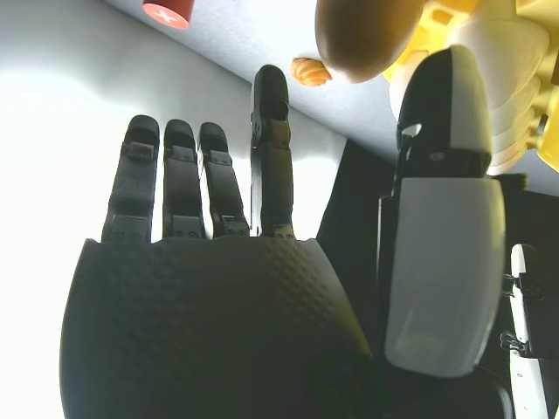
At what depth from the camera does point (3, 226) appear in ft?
1.119

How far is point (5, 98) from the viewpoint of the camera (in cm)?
33.3
